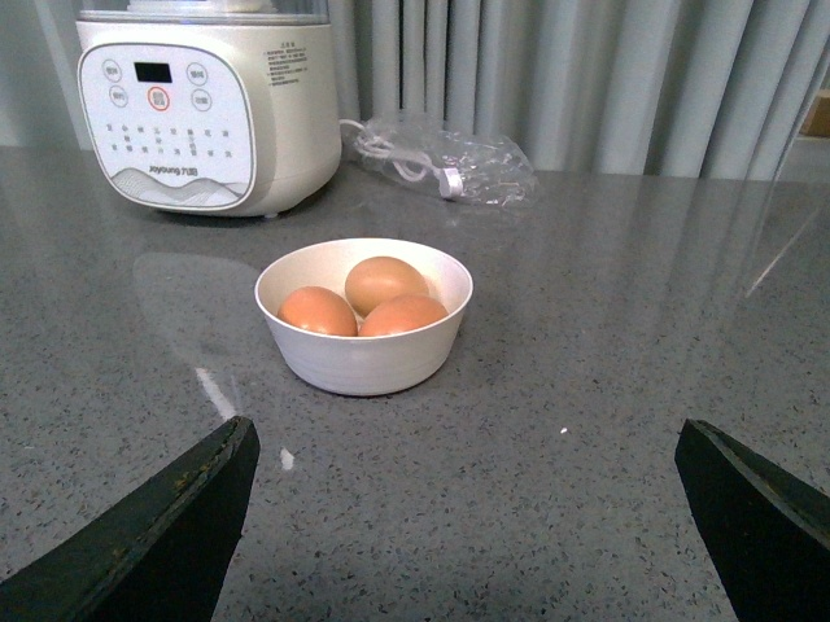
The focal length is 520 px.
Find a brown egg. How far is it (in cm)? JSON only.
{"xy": [315, 310], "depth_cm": 26.9}
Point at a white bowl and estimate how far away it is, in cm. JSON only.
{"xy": [346, 366], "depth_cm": 25.0}
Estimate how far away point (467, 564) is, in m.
0.194
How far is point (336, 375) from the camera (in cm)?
25.7
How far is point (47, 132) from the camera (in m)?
0.735
